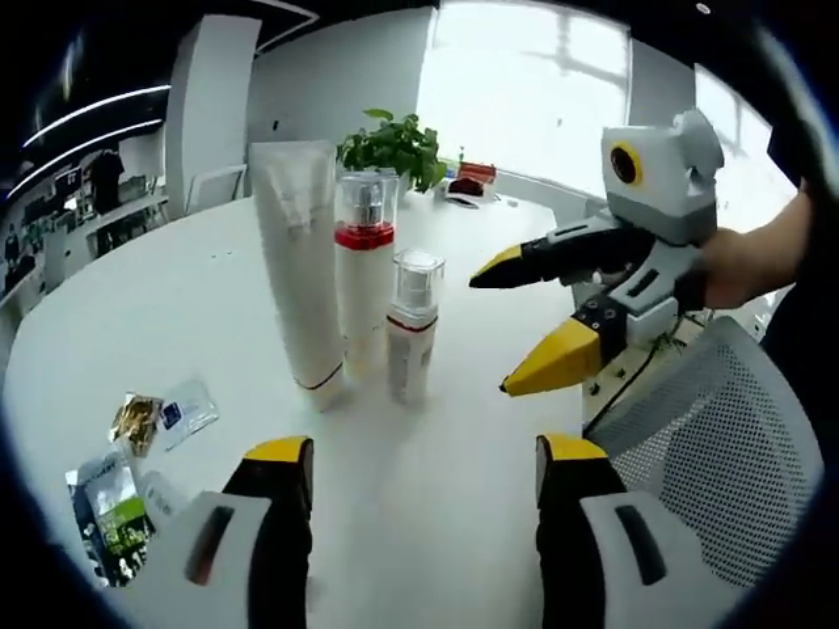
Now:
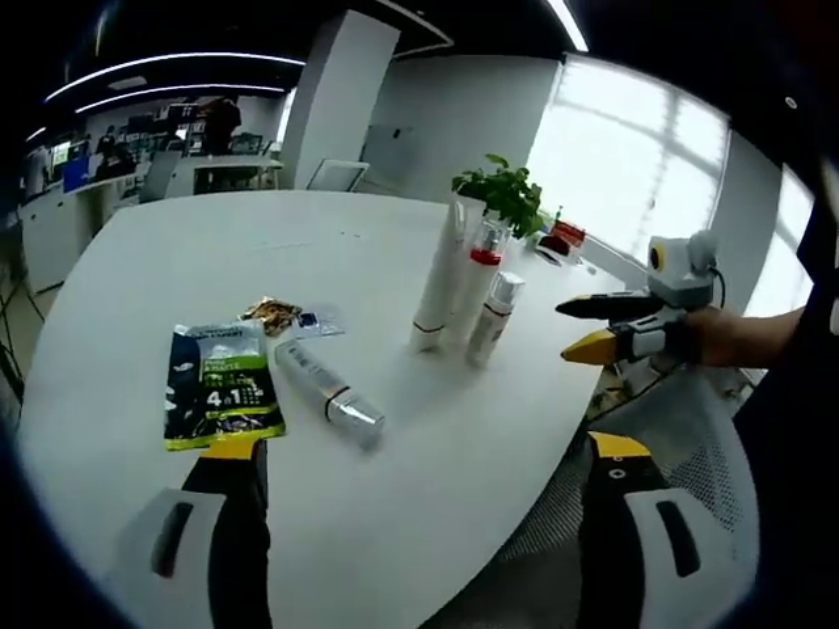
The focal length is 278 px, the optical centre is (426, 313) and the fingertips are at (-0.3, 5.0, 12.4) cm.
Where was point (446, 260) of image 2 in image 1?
[284, 269]
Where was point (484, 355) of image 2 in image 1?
[415, 391]
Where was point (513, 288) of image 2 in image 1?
[427, 278]
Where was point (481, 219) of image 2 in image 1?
[336, 176]
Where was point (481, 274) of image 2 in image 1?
[369, 264]
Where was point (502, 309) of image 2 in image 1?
[419, 321]
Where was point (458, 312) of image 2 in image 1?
[352, 333]
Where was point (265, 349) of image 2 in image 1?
[139, 479]
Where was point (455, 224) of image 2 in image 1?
[279, 201]
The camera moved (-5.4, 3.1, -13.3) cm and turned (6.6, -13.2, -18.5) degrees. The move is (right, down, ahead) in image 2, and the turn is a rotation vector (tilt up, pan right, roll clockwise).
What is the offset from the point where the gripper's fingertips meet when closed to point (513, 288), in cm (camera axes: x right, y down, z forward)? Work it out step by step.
Match in image 1: (427, 278)
Lens distortion: small
With the camera's turn undone = (427, 278) rotated by (-6.6, 13.2, 18.5) degrees = (497, 322)
Disparity in y = 322 - 288 = 34 px
Pixels from centre = 322 - 313 = 9 px
Depth = (focal length · move down - pixels from centre · move ahead) / disparity = (278 · 3.1 - 9 · (-13.3)) / 34 = (861.8 - (-119.7)) / 34 = 981.5 / 34 = 28.9 cm
Right of the camera ≈ 9.4 cm
Down from the camera ≈ -2.7 cm
Offset = (right, down, depth) - fingertips = (9.4, -2.7, 28.9) - (-0.3, 5.0, 12.4) = (9.7, -7.7, 16.5) cm
Between the fingers? no
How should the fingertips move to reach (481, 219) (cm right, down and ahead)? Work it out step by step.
Match in image 1: (336, 176)
Lens distortion: too large to triangulate
Depth by eye ≈ 29.1 cm
Right of the camera ≈ 6.2 cm
Down from the camera ≈ -10.5 cm
Offset = (right, down, depth) - fingertips = (6.2, -10.5, 29.1) - (-0.3, 5.0, 12.4) = (6.5, -15.5, 16.7) cm
Between the fingers? no
